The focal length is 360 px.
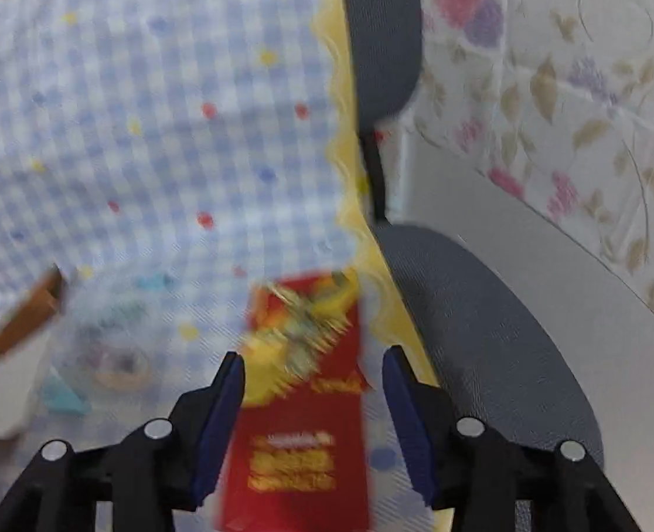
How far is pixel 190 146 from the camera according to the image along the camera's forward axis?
30.3 cm

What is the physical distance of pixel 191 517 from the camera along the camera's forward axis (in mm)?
152

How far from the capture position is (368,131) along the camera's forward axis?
1.106 feet

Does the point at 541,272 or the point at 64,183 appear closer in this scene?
the point at 64,183

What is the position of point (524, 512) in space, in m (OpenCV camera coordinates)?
(0.105, 0.127, 0.135)

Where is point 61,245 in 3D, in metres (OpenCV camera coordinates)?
(-0.290, -0.024, 0.319)

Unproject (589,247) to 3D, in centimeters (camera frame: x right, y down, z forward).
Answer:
(33.0, -2.4, 36.7)

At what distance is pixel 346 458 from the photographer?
0.553 ft

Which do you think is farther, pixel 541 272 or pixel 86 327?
pixel 541 272

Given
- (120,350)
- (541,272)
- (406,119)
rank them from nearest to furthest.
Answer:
(120,350) → (541,272) → (406,119)

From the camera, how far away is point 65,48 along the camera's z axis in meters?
0.221

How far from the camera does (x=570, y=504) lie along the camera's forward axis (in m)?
0.045

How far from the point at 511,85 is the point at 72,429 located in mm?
588

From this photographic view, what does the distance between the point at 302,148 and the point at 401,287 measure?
16.0cm

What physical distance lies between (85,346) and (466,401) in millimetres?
287

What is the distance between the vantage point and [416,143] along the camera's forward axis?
0.653 m

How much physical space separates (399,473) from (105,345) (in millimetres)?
237

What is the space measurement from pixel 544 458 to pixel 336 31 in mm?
328

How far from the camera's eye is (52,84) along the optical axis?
23.1 centimetres

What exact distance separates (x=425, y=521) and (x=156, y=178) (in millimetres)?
345

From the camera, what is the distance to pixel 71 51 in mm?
225

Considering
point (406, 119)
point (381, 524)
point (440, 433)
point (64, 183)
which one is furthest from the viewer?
point (406, 119)

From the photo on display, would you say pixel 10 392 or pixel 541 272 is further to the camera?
pixel 541 272
